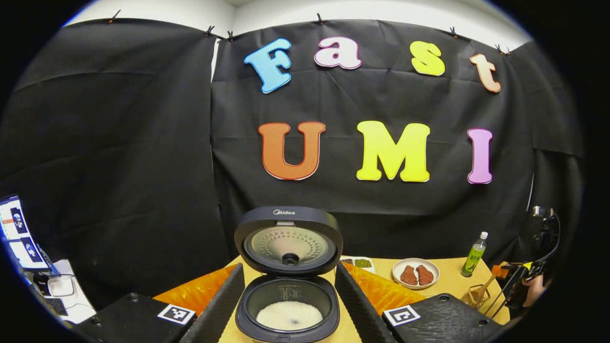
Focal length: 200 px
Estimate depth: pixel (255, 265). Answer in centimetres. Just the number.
40.6
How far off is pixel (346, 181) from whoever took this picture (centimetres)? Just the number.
84.0
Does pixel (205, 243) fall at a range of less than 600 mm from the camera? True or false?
false
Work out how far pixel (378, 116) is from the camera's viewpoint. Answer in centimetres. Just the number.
79.4
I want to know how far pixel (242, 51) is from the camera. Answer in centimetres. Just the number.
89.3
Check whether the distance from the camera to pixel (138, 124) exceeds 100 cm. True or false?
false
